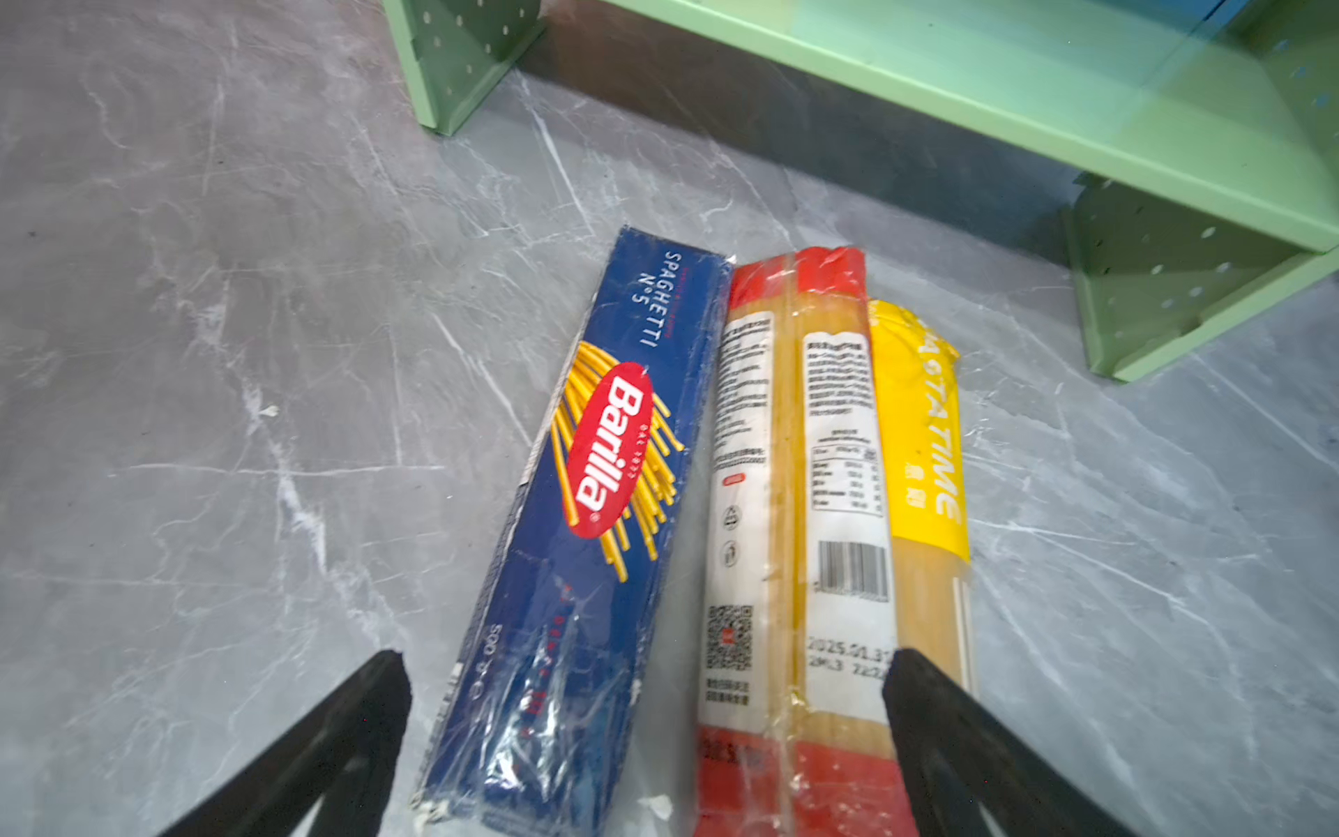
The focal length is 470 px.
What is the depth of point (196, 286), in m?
0.262
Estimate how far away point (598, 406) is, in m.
0.217
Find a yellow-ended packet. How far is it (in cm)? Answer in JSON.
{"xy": [913, 356], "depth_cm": 27.2}
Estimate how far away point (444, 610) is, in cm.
20.9
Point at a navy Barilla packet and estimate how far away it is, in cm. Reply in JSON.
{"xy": [527, 748], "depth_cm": 15.8}
